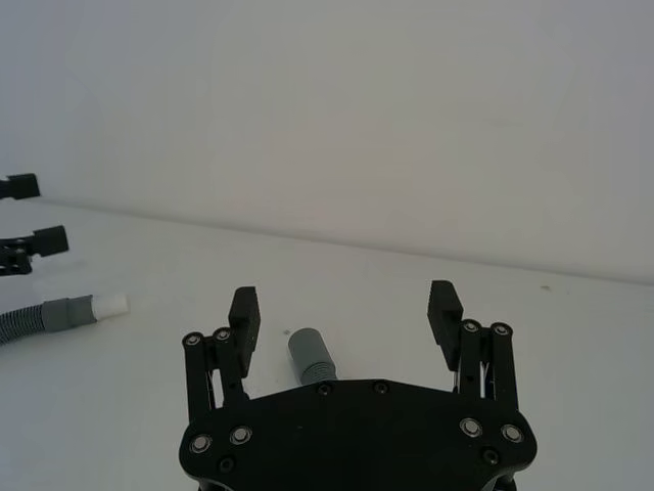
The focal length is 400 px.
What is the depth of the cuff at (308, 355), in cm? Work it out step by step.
Actual span ≈ 2.5 cm
Edge pixels: (292, 360), (328, 351)
Span in pixels = √((328 − 292)² + (360 − 351)²) = 37 px
Depth = focal length × actual span ÷ span in pixels = 400 × 2.5 ÷ 37 = 27.0 cm
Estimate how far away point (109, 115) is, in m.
0.43
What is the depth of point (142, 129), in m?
0.42
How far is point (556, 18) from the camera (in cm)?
28.3
